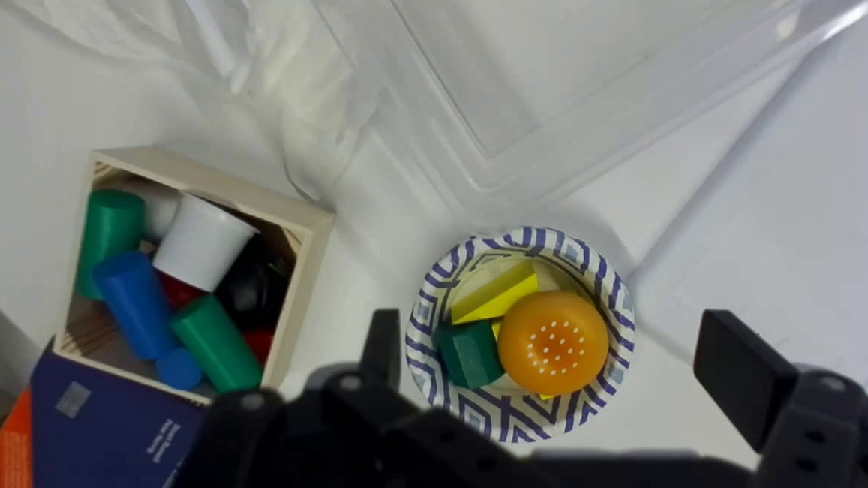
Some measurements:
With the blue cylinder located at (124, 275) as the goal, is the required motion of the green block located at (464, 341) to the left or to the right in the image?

Left

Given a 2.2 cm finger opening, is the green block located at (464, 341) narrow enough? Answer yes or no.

No

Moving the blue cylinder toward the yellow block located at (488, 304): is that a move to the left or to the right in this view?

Right

